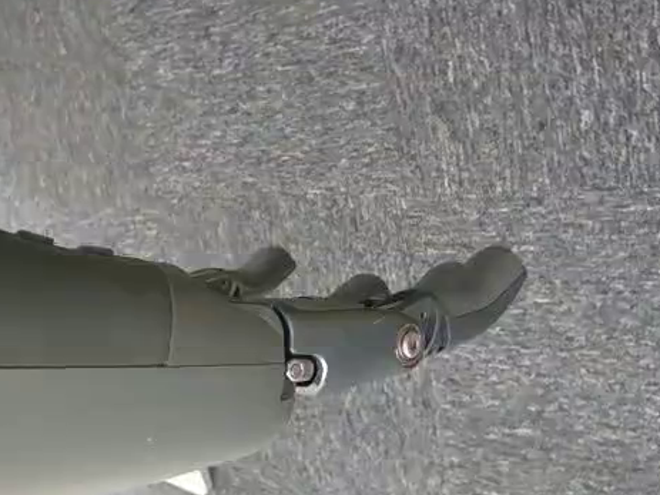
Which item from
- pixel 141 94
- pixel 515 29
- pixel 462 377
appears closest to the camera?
pixel 515 29

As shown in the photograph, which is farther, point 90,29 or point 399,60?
point 90,29

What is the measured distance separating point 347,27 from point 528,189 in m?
0.255

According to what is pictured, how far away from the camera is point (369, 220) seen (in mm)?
709

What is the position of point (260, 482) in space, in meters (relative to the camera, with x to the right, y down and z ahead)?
(-0.109, 0.370, 0.997)

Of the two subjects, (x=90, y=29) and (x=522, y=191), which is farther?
(x=90, y=29)

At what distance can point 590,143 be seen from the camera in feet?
1.760

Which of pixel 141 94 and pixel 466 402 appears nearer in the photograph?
pixel 466 402

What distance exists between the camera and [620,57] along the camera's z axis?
49.8 cm

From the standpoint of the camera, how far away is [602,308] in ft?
1.906

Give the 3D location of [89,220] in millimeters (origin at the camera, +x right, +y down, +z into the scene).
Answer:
(-413, -48, 1071)

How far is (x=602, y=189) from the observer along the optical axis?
544 millimetres

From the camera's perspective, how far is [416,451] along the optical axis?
2.552 feet

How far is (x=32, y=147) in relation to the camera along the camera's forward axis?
1.113m

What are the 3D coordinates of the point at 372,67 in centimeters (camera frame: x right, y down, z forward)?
(4.6, -19.0, 64.2)

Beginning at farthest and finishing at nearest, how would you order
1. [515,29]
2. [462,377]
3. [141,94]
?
[141,94]
[462,377]
[515,29]

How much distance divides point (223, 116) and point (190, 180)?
124 millimetres

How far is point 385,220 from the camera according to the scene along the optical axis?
697 millimetres

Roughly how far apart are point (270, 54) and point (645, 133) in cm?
41.9

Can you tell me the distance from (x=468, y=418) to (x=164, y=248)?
1.715ft

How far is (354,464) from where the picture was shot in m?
0.853

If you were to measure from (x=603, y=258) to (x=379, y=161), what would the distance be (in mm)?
252

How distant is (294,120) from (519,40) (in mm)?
286
